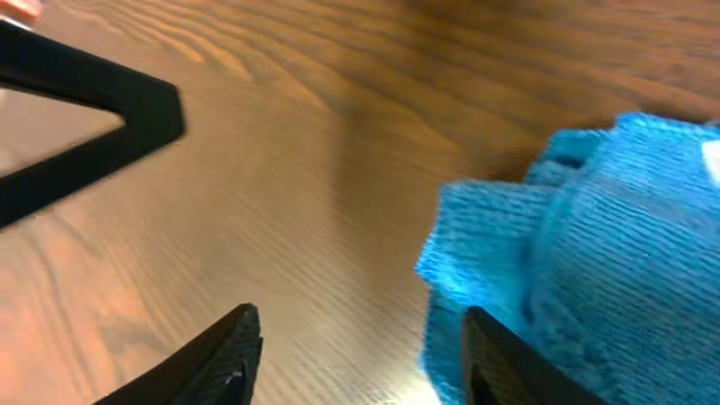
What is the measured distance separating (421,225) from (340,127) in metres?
0.073

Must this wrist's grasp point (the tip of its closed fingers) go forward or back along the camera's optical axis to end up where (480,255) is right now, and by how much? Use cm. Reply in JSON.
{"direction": "forward", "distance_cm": 1.9}

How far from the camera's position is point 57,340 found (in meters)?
0.310

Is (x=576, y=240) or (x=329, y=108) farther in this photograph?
(x=329, y=108)

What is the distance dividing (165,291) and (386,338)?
167mm

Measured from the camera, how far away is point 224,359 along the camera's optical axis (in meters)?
0.073

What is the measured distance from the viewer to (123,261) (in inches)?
11.16

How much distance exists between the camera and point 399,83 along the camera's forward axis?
0.188m

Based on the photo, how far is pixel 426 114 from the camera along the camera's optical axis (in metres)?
0.177

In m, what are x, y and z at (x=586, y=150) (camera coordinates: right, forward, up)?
(0.075, 0.118, 0.017)

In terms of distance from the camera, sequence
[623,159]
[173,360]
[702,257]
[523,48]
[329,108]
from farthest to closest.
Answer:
[329,108] > [523,48] > [623,159] > [702,257] > [173,360]

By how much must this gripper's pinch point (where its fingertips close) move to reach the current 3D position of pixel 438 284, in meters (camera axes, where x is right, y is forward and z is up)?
(0.027, 0.026, 0.007)

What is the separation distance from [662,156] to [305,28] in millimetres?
199

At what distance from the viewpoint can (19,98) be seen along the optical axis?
48.3 centimetres

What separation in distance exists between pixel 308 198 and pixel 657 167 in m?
0.150

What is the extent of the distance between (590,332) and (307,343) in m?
0.130

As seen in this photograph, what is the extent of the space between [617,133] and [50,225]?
461 mm

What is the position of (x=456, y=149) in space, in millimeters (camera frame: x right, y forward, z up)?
(45, 166, 24)

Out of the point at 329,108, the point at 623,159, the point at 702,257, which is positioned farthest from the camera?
the point at 329,108

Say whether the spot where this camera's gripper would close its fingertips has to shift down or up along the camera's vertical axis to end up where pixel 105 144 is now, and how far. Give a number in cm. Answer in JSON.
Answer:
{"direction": "up", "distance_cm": 4.8}

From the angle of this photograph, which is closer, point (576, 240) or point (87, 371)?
point (576, 240)

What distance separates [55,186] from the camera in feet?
0.258

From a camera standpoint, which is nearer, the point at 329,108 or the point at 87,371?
the point at 329,108

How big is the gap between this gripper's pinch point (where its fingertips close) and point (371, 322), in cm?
7.9

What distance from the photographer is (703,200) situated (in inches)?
3.78

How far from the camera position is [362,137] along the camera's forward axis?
19.3cm

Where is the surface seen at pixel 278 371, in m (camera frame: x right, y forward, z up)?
(-0.041, 0.191, -0.090)
